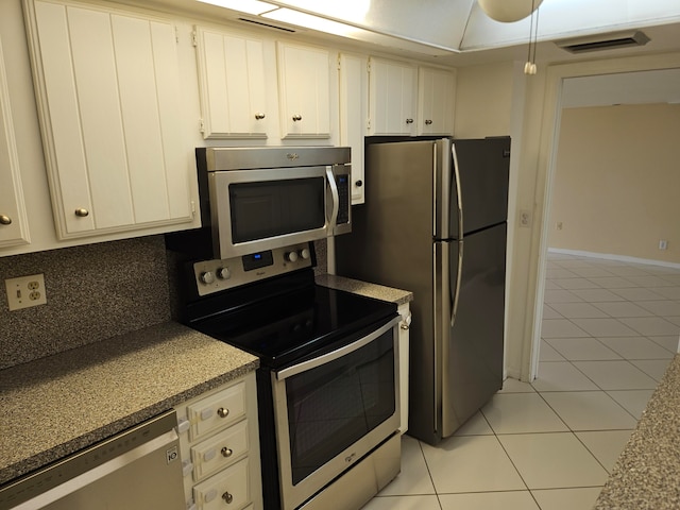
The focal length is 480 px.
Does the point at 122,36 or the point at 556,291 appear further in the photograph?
the point at 556,291

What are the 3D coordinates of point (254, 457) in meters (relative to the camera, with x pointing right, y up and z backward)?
(-0.31, -0.73, -1.72)

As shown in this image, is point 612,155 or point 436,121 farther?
point 612,155

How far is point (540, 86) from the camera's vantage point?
9.73 ft

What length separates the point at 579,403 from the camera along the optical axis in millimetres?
3045

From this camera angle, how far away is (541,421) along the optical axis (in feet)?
9.42

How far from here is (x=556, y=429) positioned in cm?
278

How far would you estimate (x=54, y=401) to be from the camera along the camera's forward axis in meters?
1.39

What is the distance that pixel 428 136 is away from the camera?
2953 millimetres

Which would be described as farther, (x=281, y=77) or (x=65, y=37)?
(x=281, y=77)

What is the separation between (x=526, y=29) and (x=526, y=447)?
219 cm

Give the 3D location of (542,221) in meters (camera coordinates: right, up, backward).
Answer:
(1.31, 0.22, -3.08)

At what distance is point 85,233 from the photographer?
1.46m

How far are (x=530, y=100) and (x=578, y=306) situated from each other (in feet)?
8.73

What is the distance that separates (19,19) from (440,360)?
219cm

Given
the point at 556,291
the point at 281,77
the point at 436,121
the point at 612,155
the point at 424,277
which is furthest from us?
the point at 612,155

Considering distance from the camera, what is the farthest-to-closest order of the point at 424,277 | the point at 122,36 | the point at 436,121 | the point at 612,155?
1. the point at 612,155
2. the point at 436,121
3. the point at 424,277
4. the point at 122,36

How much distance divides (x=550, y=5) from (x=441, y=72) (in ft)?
2.45

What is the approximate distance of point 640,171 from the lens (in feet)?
20.7

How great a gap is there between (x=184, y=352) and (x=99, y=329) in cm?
38

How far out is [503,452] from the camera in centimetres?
260

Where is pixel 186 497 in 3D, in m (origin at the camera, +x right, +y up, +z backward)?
(-0.49, -0.78, -1.53)

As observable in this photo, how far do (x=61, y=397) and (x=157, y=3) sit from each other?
1.27m
